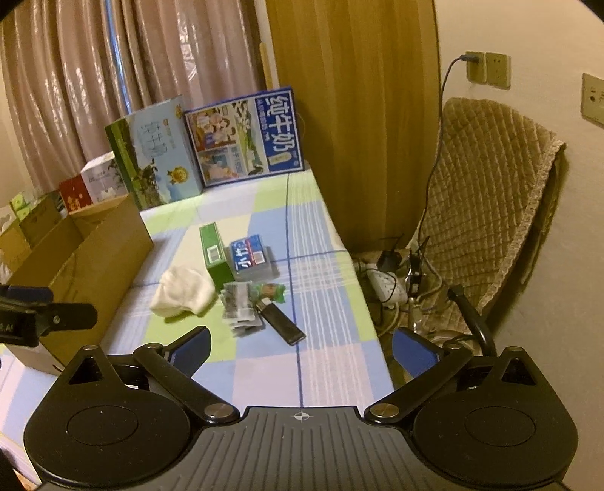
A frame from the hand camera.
point 116,111 observed depth ... 48.5 inches
point 299,57 observed depth ... 24.4 inches
range to point 284,277 ... 16.5 inches
point 228,380 observed depth ... 11.6 inches
nearest pick (point 314,74, point 398,202) ... point 314,74
range to point 458,237 ... 27.8 inches
spatial distance point 398,202 to point 116,111 ... 62.9 inches
